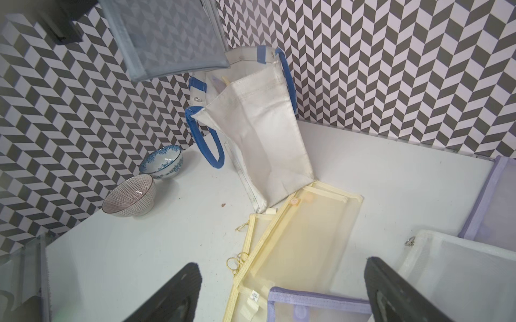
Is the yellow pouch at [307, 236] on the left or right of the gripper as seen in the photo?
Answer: Right.
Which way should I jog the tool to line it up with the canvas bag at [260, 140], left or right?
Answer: Left.
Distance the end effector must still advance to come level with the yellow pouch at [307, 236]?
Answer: 18cm.
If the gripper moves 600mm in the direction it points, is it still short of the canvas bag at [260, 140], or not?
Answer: No.
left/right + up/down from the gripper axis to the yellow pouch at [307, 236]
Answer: Right: 6cm, down: 16cm.
